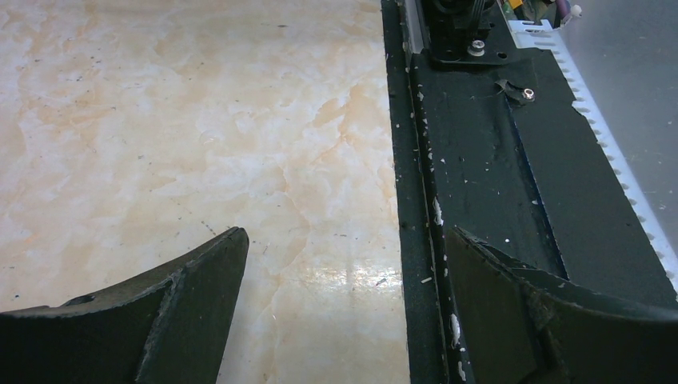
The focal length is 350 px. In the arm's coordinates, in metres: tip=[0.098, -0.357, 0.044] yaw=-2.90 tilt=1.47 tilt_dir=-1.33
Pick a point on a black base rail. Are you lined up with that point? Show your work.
Black base rail: pixel (480, 176)
Spot straight below the gripper: (344, 268)
Offset right in the image ≈ 0.083 m
Offset up in the image ≈ 0.059 m
Image right, in the arm's axes = (cos(yaw), sin(yaw)) = (cos(-2.90), sin(-2.90)) = (-0.971, -0.239)
Image up, in the arm's axes = (-sin(yaw), cos(yaw)) = (0.239, -0.971)
Move = offset right · image right + offset up · image up = 0.083 · (-0.971, -0.239) + 0.059 · (0.239, -0.971) = (-0.066, -0.077) m
Target = tip + move = (0.098, -0.357) + (-0.066, -0.077) = (0.032, -0.434) m
Length of the move = √((-0.066)² + (-0.077)²) = 0.101 m
Lined up (within 0.02 m)? 0.101 ≥ 0.02, so no
